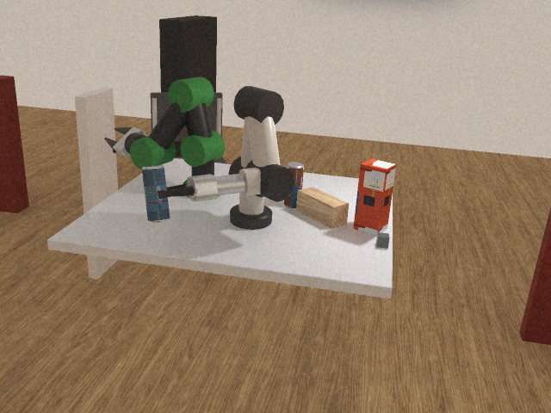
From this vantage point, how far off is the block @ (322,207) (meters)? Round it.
1.6

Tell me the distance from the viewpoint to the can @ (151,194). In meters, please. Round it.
1.3

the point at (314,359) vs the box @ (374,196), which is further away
point at (314,359)

